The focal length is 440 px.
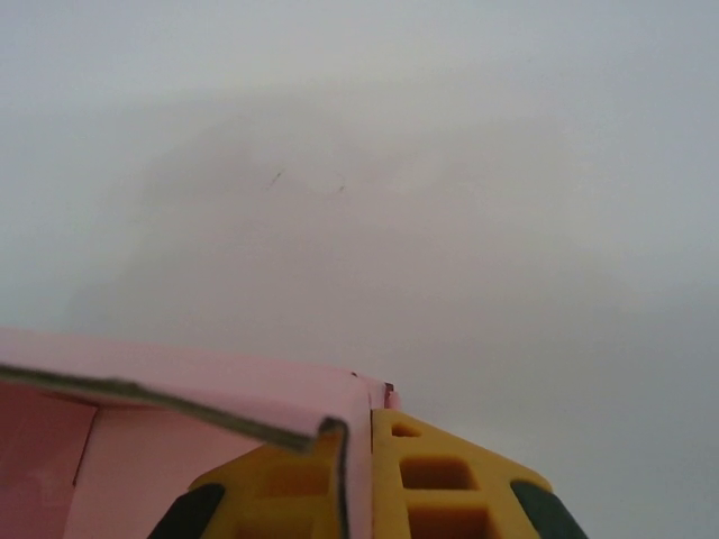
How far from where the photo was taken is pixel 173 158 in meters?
0.263

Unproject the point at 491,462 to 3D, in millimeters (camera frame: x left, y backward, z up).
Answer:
(-21, -69, -31)

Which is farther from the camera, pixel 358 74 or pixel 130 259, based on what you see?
pixel 358 74

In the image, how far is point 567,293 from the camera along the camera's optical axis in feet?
0.681

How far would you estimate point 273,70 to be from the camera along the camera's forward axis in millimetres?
291

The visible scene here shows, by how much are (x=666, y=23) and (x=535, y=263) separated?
0.205 m

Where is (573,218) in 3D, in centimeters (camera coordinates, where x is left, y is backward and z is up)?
(-10.9, -22.5, 2.6)

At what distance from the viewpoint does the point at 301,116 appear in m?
0.271

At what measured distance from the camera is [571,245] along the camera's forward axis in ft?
0.717

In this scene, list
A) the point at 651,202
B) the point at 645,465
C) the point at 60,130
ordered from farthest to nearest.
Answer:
1. the point at 60,130
2. the point at 651,202
3. the point at 645,465

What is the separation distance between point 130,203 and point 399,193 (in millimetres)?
154

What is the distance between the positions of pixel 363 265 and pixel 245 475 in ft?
0.526

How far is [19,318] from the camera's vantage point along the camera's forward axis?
22.4 cm

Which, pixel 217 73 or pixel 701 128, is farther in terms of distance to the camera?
pixel 217 73

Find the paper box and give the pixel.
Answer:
(169,387)

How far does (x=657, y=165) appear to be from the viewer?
23.5 cm

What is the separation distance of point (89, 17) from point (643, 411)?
0.442 meters

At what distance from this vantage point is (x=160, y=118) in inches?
11.02
